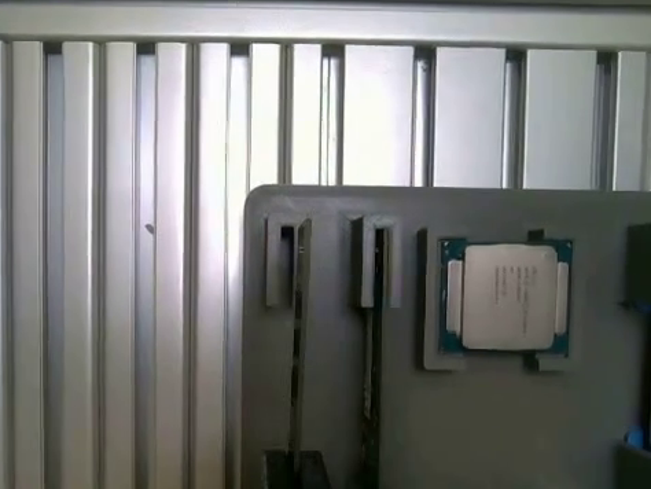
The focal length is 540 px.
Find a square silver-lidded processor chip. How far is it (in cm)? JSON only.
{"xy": [511, 279], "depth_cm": 21.3}
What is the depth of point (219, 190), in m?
0.235
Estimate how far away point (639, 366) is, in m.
0.228
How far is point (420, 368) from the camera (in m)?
0.227
